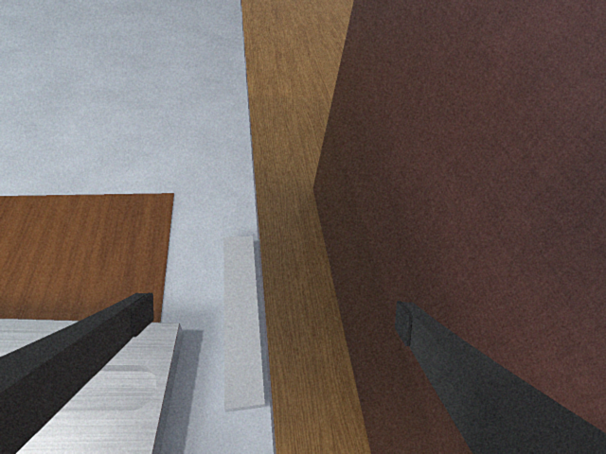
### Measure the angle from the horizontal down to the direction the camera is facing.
around 50 deg

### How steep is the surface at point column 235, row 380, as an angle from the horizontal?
around 0 deg

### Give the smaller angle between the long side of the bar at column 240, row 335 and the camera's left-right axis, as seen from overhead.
around 81 deg

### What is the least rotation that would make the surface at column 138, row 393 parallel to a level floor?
around 0 deg

